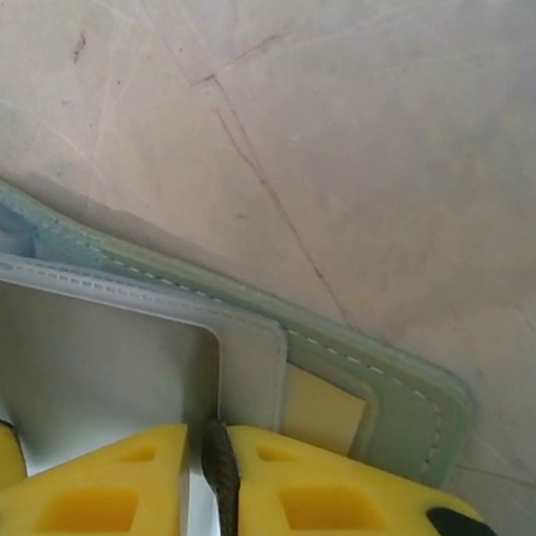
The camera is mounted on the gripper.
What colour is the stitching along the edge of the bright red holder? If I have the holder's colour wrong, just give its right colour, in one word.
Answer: Green
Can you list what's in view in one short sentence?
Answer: A pale green stitched holder with a clear pocket and a yellowish card-like piece lies on a veined stone-like surface, with yellow gripper fingers in front.
Hey, is the holder @ x=385, y=389 within 1 cm of your fingertips right now? (Y/N)
Answer: N
To center the pale yellow card @ x=320, y=408 on the gripper's axis, what sideways and vertical motion is required in cm? Reply in plain English.
Answer: 1.6 cm to the right and 1.6 cm up, roughly.
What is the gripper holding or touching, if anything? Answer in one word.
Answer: Holder
